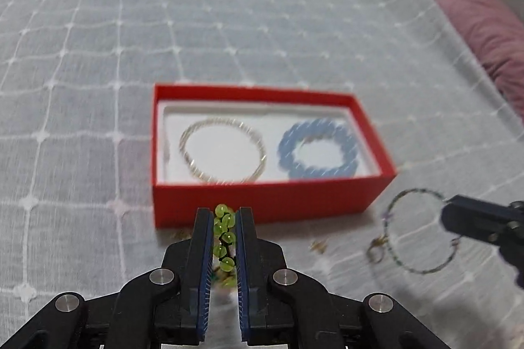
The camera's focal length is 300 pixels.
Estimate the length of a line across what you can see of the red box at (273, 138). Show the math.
Physical size ≈ 10.7 cm
Endpoints: (272, 88), (275, 222)
Size in the image = sqrt((275 - 272)^2 + (222 - 88)^2) = 134 px
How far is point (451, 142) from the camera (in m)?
0.323
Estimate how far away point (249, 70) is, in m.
0.344
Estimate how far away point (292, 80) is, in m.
0.346
